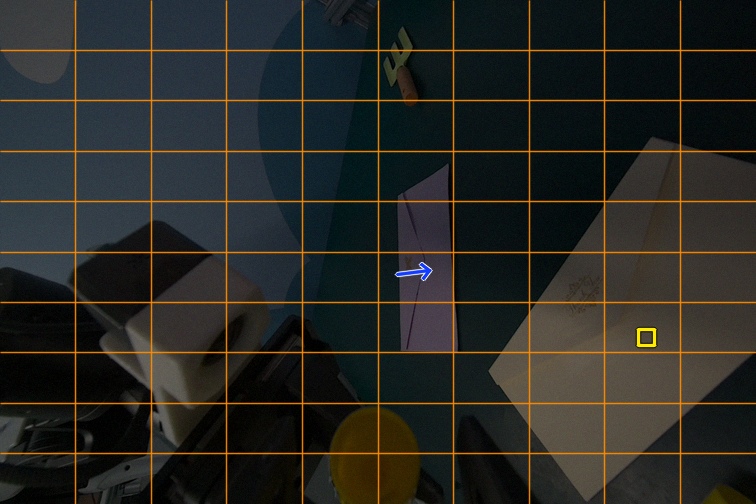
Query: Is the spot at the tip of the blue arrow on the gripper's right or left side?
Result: right
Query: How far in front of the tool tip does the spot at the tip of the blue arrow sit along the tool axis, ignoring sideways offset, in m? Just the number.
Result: 0.298
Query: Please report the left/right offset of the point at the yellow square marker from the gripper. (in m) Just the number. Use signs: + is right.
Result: 0.180
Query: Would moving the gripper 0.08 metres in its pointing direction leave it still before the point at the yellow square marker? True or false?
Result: true
